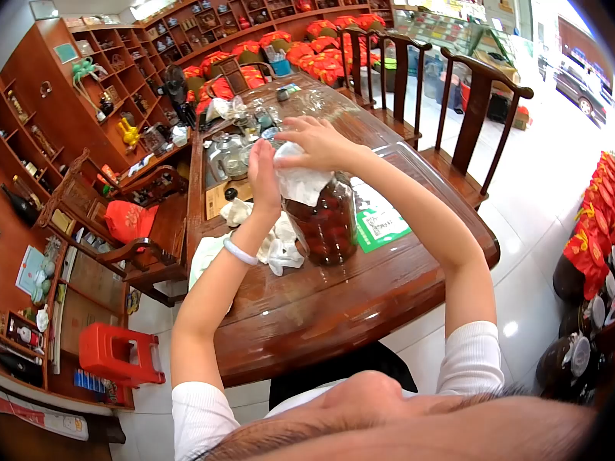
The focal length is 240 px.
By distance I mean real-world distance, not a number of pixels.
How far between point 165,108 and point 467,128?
3.529 m

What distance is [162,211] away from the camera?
4.039 ft

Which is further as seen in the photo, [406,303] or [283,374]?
[283,374]

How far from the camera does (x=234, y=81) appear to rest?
172.2cm

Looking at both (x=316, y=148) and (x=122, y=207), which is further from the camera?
(x=122, y=207)

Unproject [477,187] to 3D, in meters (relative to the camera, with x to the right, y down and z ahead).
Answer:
(0.776, -0.193, 0.854)

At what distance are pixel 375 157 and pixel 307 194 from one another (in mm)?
117

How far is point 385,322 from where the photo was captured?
481 millimetres

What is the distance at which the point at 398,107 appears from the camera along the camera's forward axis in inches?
45.55

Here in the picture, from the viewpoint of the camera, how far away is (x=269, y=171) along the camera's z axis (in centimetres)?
32.1

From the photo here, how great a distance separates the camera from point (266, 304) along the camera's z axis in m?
0.540

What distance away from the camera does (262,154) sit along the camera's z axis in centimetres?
31.9

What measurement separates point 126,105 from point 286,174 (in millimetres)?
2274

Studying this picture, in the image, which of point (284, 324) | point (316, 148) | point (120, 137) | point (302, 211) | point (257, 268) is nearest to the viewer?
point (316, 148)

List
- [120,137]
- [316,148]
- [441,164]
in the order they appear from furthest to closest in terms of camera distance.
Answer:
[120,137], [441,164], [316,148]

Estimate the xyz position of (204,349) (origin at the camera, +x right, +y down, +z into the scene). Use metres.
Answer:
(-0.139, 0.166, 0.274)

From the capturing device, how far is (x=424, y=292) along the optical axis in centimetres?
46.6

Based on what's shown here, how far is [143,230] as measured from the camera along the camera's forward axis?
113.0 centimetres

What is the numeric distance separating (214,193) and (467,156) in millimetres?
1092

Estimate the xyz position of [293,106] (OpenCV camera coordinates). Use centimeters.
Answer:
(-5.7, -61.5, 105.5)

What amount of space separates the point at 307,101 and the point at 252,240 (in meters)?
0.970

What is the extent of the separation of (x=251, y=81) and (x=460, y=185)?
2.015 metres

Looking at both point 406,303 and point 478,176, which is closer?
point 406,303
